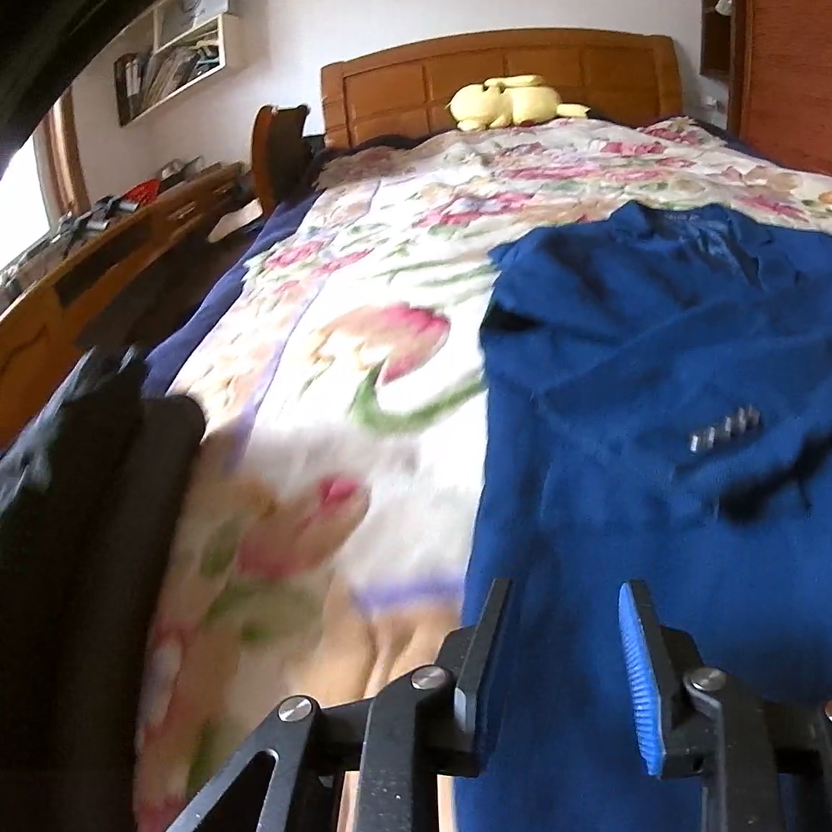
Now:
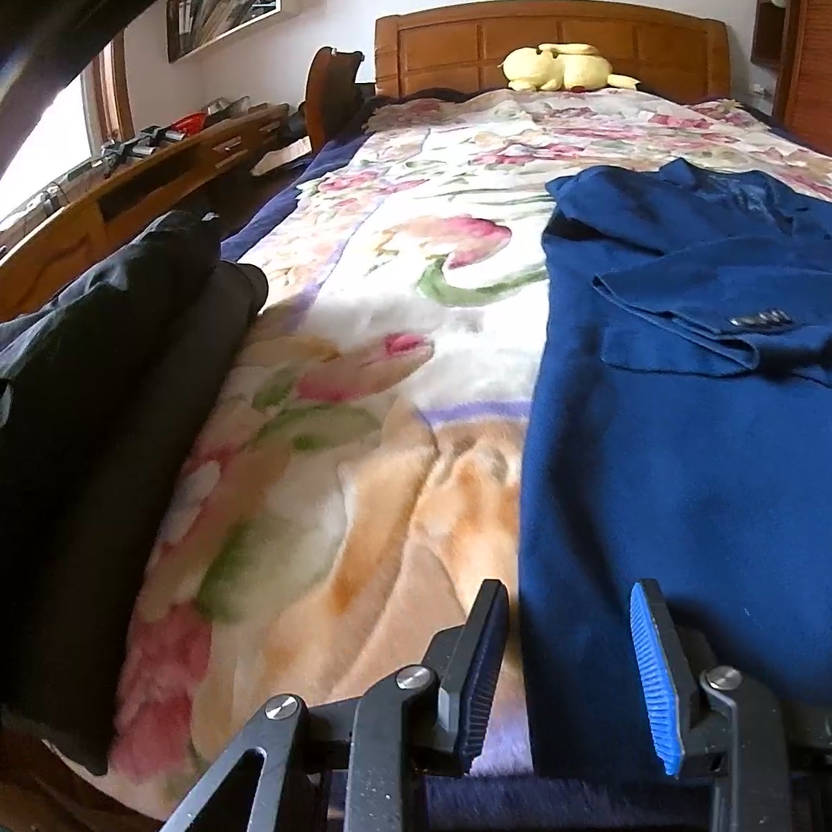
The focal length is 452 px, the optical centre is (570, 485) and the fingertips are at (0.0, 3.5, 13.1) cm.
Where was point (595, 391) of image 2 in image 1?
[532, 570]
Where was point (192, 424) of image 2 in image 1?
[149, 593]
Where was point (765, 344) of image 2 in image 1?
[729, 472]
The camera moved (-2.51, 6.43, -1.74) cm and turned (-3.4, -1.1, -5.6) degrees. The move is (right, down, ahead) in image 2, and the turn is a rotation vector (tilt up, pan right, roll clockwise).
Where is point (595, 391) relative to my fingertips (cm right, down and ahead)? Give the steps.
In image 1: (532, 570)
Lens distortion: small
Without the rotation = (532, 570) rotated by (3.4, 1.1, 5.6) degrees = (534, 539)
Disparity in y = 539 - 391 = 148 px
Pixels from centre = 539 - 485 = 54 px
Depth = (focal length * move down - pixels from centre * move ahead) / disparity = (452 * 6.43 - 54 * (-1.74)) / 148 = (2906.36 - (-93.96)) / 148 = 3000.32 / 148 = 20.3 cm
Right of the camera = (x - centre x) * depth / focal length = (595 - 570) * 20.3 / 452 = 1.1 cm
Down from the camera = (y - centre y) * depth / focal length = (391 - 485) * 20.3 / 452 = -4.2 cm
Offset = (right, down, depth) - fingertips = (1.1, -4.2, 20.3) - (0.0, 3.5, 13.1) = (1.1, -7.7, 7.2) cm
Would the fingertips close on that exact spot? no
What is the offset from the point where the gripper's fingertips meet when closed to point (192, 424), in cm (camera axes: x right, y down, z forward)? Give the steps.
In image 1: (149, 593)
Lens distortion: too large to triangulate
Estimated depth: about 19.3 cm
Right of the camera: about -22.1 cm
Down from the camera: about -3.6 cm
Offset = (right, down, depth) - fingertips = (-22.1, -3.6, 19.3) - (0.0, 3.5, 13.1) = (-22.1, -7.1, 6.2) cm
Would the fingertips close on that exact spot? no
